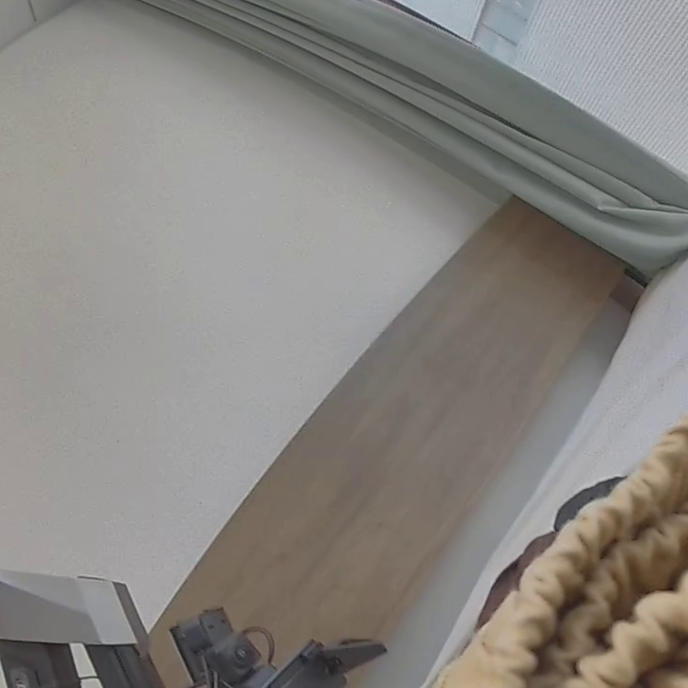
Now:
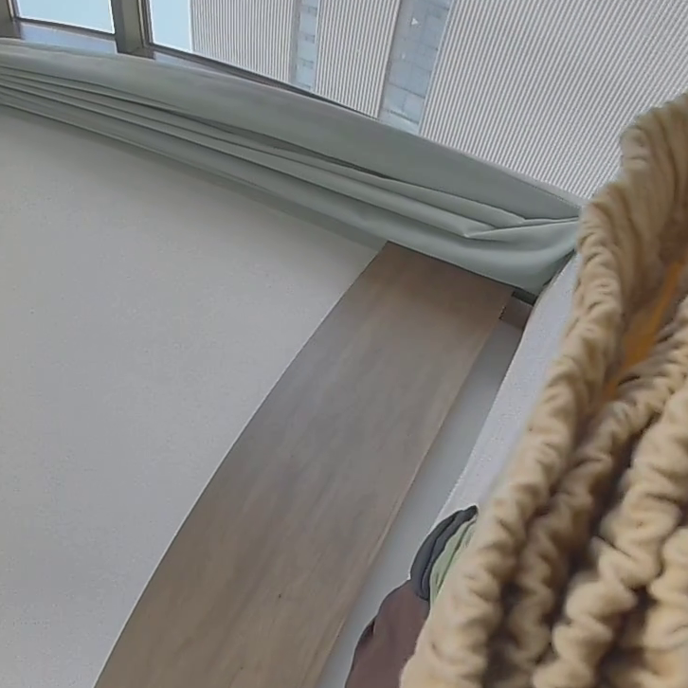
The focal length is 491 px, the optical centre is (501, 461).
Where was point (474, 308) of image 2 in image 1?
[588, 279]
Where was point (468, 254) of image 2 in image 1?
[593, 225]
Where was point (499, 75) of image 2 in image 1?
[658, 59]
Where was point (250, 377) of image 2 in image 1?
[367, 307]
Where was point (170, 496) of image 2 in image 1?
[276, 411]
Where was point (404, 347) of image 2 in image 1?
[519, 303]
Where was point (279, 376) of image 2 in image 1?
[395, 311]
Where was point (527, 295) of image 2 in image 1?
[639, 275]
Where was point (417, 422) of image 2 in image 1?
[526, 378]
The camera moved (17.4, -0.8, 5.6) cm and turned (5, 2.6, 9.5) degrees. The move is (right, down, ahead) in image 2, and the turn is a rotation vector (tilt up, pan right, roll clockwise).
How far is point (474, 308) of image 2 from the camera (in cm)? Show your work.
Match in image 1: (588, 279)
Lens distortion: too large to triangulate
Depth by eye ~ 128.8 cm
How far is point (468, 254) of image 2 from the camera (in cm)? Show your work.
Match in image 1: (593, 225)
Lens distortion: too large to triangulate
Depth by eye ~ 116.8 cm
